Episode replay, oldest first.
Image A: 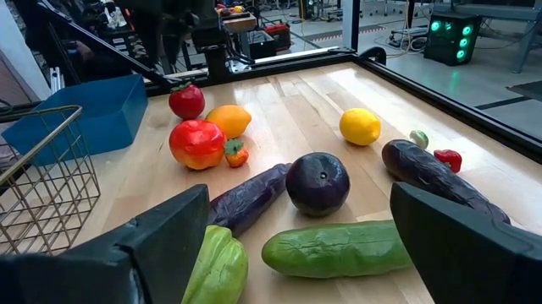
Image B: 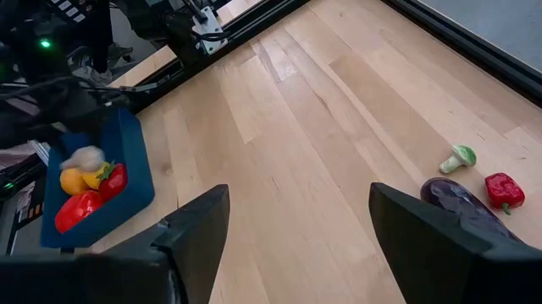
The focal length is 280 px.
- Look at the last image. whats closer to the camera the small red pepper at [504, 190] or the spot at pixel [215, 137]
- the small red pepper at [504, 190]
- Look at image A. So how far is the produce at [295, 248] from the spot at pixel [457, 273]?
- 16.2 cm
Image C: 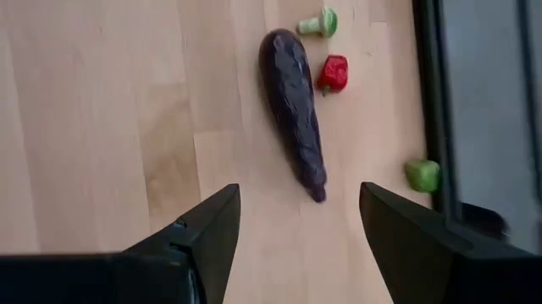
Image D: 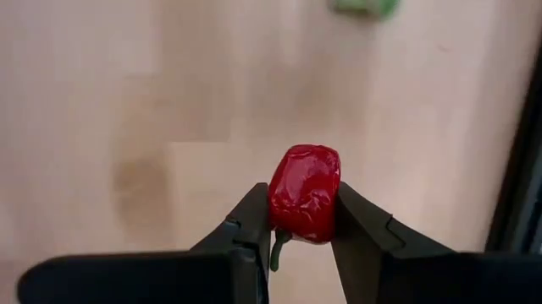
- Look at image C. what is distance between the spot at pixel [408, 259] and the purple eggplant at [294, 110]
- 17.5 cm
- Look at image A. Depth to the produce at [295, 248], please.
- 22.4 cm
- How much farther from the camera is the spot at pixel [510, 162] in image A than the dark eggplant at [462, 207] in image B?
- 7.1 cm
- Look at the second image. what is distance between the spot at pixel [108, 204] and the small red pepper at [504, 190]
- 52.0 cm
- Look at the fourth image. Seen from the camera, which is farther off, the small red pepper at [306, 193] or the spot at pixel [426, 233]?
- the spot at pixel [426, 233]
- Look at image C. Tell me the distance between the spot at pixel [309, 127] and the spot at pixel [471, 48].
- 22.5 cm
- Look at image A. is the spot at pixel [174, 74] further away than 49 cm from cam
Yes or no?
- yes
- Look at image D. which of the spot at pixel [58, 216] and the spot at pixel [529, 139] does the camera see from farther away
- the spot at pixel [58, 216]
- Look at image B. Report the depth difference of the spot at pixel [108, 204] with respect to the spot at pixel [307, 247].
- 9.7 cm
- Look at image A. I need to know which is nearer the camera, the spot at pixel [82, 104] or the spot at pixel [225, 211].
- the spot at pixel [225, 211]
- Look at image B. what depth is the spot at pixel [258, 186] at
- 40.9 cm
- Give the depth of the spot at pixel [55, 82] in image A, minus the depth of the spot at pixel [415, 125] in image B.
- 27.6 cm
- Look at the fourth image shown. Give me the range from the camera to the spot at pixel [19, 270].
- 23.4 cm
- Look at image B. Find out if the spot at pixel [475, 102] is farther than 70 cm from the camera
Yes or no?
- no
